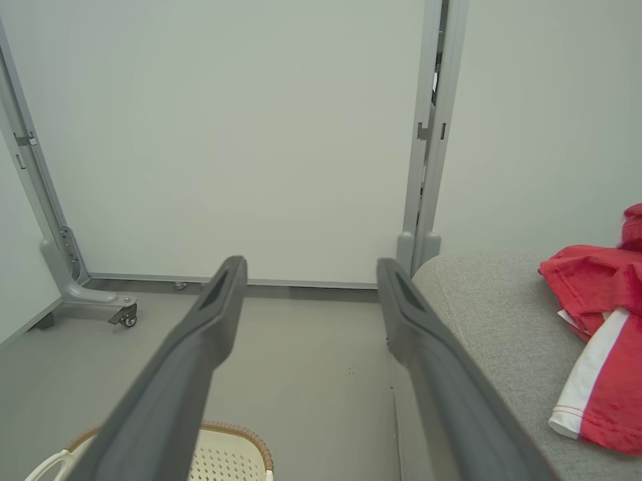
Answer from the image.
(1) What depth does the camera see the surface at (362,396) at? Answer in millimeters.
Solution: approx. 685mm
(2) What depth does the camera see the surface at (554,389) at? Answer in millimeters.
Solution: approx. 284mm
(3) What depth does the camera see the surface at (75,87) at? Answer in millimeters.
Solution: approx. 737mm
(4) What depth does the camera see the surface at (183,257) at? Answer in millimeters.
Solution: approx. 929mm
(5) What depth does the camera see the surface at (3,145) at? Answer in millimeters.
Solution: approx. 673mm
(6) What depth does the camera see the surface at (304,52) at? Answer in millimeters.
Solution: approx. 694mm
